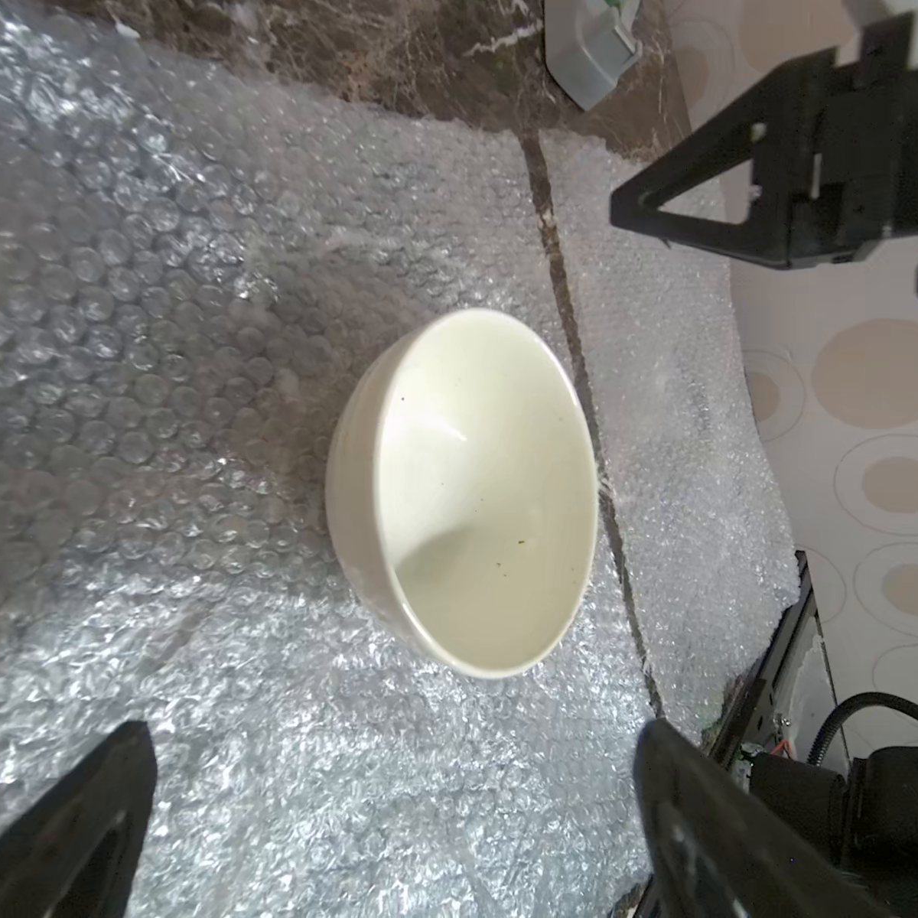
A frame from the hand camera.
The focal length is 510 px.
lateral correction for the plain cream bowl seen at (467, 492): Right
fingertips to the plain cream bowl seen at (467, 492) along approach axis: 0.137m
